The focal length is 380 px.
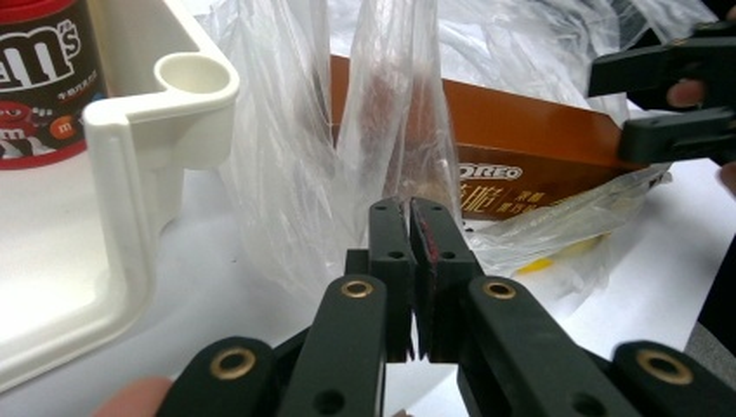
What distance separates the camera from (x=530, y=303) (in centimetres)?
6.8

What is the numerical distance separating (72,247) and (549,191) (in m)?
0.206

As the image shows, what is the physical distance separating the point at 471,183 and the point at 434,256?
106 millimetres

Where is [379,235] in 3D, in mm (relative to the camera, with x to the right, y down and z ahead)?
(2, 6, 89)

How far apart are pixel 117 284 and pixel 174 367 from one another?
0.037 metres

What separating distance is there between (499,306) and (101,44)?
0.616 feet

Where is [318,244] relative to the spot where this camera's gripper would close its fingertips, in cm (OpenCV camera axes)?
(-3.0, 0.6, 3.7)

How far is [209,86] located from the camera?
93mm

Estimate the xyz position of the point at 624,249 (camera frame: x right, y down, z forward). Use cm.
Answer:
(16.5, 2.6, 24.2)

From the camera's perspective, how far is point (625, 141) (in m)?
0.180

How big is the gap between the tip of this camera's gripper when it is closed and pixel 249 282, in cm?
6.8

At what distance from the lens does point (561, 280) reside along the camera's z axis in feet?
0.672

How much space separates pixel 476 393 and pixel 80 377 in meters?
0.116

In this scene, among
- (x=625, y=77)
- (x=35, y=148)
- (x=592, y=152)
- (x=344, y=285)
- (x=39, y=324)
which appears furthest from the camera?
(x=625, y=77)

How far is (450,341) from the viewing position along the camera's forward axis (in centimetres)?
7.8

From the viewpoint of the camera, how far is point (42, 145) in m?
0.139

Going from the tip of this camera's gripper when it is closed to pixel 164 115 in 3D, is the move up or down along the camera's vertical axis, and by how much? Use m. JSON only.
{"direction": "up", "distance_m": 0.028}

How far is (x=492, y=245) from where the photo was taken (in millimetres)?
177

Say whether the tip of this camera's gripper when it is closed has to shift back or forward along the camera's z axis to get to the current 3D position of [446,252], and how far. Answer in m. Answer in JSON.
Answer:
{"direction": "back", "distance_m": 0.032}

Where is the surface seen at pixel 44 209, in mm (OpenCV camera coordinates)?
(-119, 0, 137)

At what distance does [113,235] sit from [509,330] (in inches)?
3.52

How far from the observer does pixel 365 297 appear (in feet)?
0.231

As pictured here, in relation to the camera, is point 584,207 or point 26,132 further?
point 584,207

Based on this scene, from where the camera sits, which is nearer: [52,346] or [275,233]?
[52,346]

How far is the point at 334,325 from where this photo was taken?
0.063 metres

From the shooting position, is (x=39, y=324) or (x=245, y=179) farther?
(x=245, y=179)

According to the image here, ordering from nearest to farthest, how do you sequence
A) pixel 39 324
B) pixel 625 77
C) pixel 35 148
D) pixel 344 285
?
pixel 344 285, pixel 39 324, pixel 35 148, pixel 625 77
